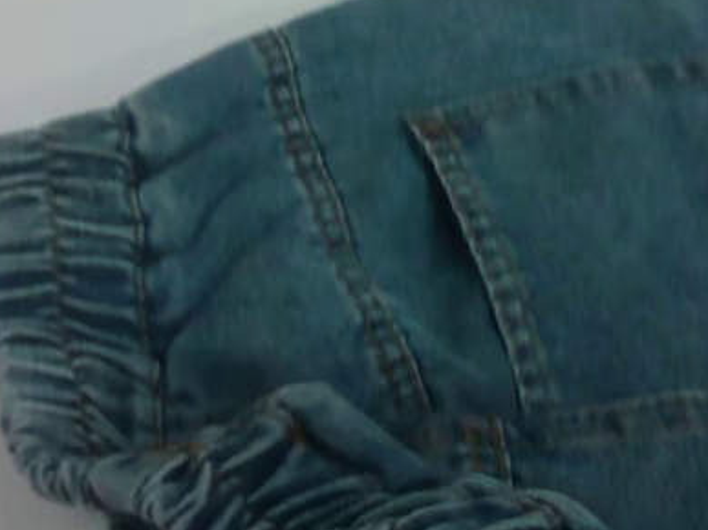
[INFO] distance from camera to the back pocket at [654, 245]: 32.9 cm.
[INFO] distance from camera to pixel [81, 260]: 29.8 cm.
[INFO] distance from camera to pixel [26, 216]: 29.9 cm.
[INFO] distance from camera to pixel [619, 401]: 30.2 cm.
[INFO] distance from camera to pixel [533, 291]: 31.5 cm.
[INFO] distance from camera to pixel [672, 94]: 35.6 cm.
